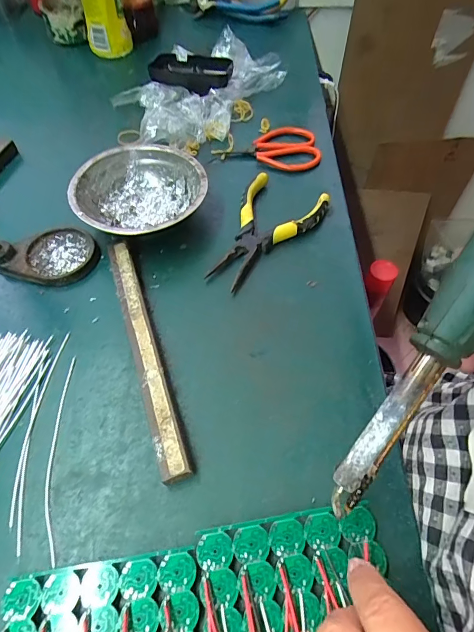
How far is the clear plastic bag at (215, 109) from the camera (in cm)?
48.5
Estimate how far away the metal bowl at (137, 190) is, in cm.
37.9
